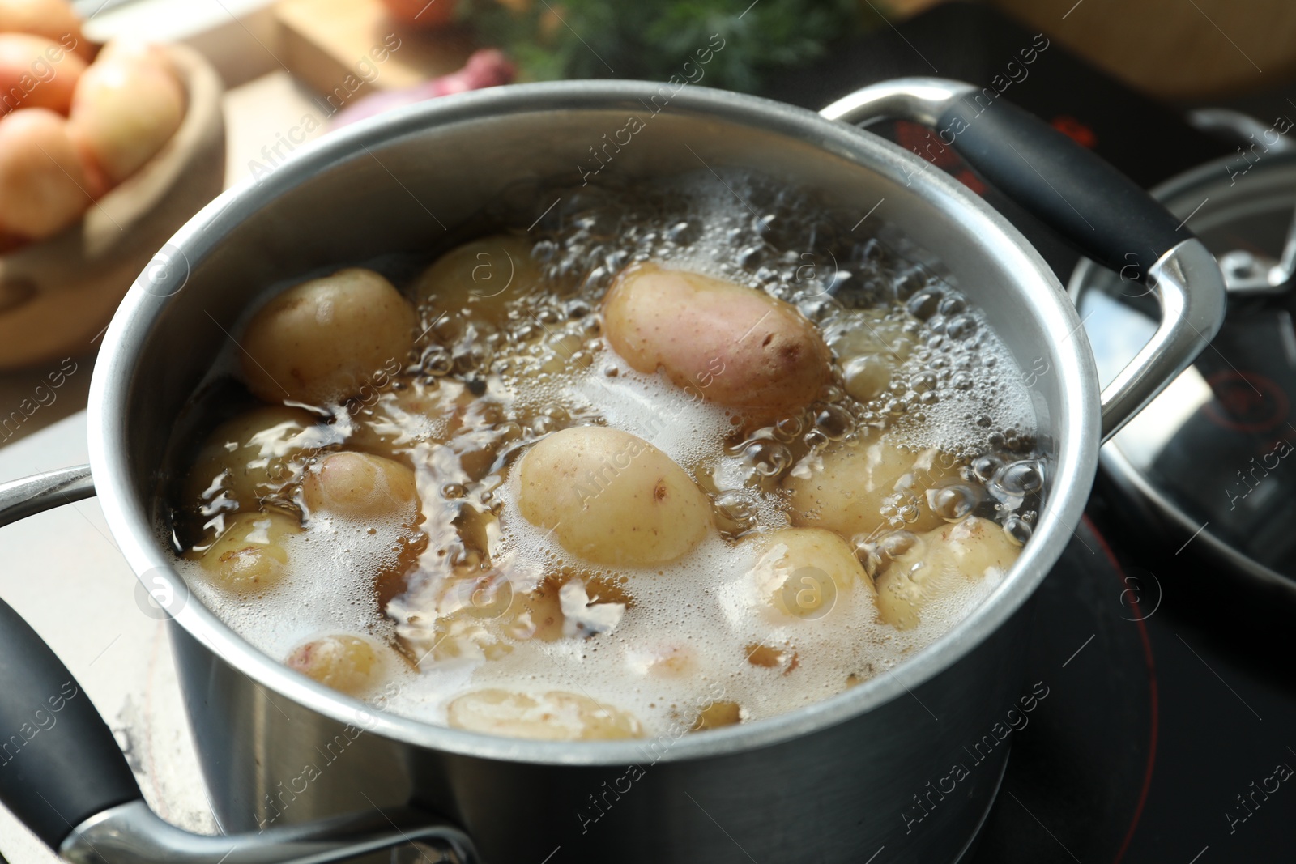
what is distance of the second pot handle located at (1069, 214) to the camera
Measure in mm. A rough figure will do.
437 mm
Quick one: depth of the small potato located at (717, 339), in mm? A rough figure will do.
436 mm
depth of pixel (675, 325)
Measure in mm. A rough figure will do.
441 mm
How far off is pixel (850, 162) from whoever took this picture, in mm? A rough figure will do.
447 mm
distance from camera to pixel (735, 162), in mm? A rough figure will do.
472 mm
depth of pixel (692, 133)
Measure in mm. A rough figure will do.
465 mm
